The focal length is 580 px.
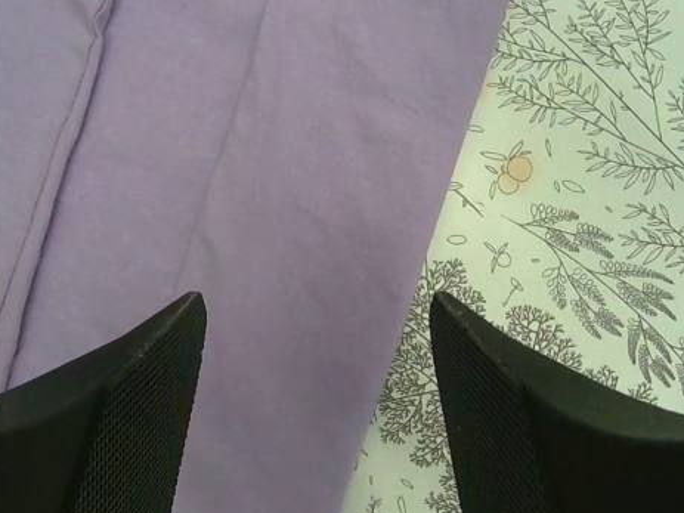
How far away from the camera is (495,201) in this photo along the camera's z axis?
0.762 ft

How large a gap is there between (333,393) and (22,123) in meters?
0.175

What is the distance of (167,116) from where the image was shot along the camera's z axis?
238 millimetres

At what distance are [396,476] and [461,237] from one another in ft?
0.325

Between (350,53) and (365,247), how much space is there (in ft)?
0.260

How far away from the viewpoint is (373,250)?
0.771 feet

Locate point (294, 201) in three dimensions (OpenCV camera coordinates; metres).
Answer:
(-0.019, -0.022, 0.236)

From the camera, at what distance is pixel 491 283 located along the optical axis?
23.3 cm

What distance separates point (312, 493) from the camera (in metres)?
0.238

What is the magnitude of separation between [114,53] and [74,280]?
9.7cm

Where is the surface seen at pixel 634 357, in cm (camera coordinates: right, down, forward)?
(11.4, 3.9, 23.0)

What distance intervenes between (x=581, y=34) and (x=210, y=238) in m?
0.170

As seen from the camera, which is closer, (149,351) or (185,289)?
(149,351)

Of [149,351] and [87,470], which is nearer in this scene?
[87,470]

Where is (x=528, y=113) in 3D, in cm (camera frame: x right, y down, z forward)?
(7.4, -5.7, 23.1)

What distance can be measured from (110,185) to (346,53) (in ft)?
0.371

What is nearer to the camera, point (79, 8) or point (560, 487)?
point (560, 487)

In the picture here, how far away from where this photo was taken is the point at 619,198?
230 mm

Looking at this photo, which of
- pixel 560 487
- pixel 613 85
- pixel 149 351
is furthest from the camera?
pixel 613 85

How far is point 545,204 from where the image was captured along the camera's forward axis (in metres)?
0.231

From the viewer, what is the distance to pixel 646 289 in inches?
9.05

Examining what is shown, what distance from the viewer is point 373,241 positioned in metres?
0.235

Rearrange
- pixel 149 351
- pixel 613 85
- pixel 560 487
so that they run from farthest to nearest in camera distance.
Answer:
pixel 613 85 > pixel 149 351 > pixel 560 487
